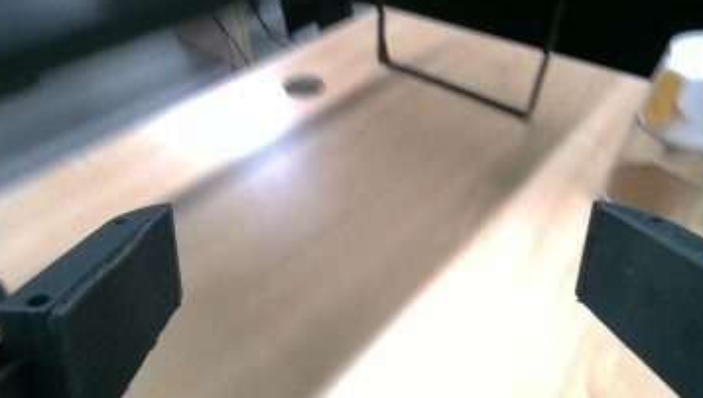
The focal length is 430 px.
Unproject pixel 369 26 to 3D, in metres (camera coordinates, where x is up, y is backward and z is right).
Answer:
(0.234, -0.579, 0.024)

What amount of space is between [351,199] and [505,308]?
13.7cm

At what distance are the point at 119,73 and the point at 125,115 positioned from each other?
1.097 feet

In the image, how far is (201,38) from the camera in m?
1.76

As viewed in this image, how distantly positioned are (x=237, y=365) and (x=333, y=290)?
0.247ft

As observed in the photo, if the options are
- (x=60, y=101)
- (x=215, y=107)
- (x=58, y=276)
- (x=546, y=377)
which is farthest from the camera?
(x=60, y=101)

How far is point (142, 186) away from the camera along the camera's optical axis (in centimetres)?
36.4

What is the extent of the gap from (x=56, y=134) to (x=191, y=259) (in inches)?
57.36

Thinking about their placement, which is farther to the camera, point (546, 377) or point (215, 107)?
point (215, 107)

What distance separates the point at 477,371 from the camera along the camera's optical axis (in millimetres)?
249

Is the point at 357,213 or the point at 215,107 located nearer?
the point at 357,213

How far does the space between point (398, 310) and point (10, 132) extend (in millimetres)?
1702

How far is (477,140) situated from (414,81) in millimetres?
118

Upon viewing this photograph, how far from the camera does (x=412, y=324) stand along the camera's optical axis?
27.0 cm

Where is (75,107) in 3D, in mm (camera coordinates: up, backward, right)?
(341, -1534, -1028)

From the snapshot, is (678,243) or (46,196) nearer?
(678,243)

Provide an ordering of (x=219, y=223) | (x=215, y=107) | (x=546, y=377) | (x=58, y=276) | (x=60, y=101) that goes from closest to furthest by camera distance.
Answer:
(x=58, y=276)
(x=546, y=377)
(x=219, y=223)
(x=215, y=107)
(x=60, y=101)

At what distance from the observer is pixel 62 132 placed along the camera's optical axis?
1.43 m

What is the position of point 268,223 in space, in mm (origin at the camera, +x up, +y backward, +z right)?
(-19, -330, -64)

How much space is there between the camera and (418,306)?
0.28 meters

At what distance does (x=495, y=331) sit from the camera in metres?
0.27

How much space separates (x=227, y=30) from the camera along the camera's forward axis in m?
1.58

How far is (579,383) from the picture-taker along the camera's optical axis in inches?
9.60
